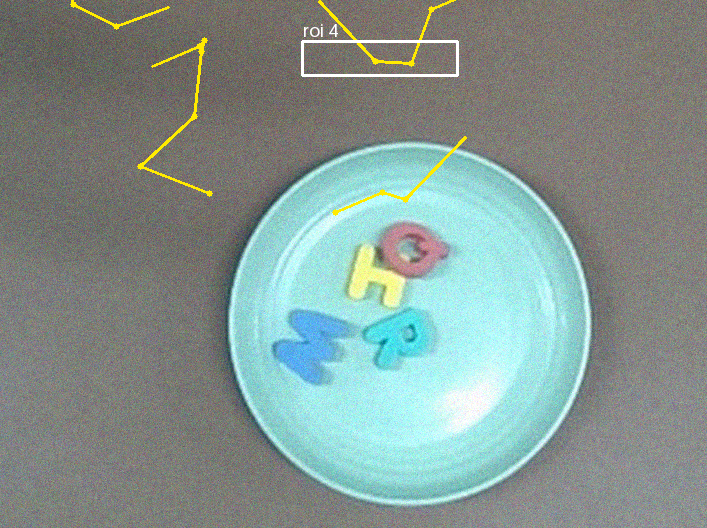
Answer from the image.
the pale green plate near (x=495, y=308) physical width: 200 mm
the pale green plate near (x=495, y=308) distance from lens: 586 mm
